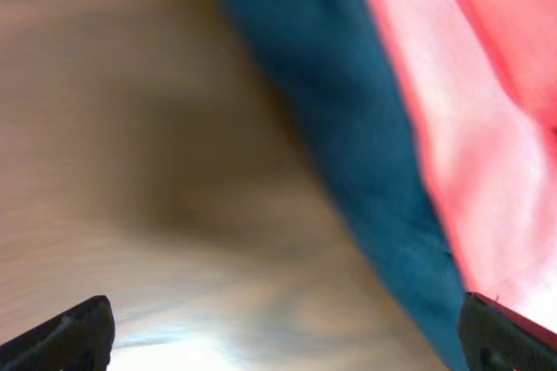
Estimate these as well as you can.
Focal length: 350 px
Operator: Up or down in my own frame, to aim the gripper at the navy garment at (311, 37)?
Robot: Up.
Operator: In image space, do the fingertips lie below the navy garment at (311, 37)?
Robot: Yes.
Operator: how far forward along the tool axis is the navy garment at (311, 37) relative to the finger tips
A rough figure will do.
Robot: 6 in.
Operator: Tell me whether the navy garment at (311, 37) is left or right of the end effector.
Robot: Right.
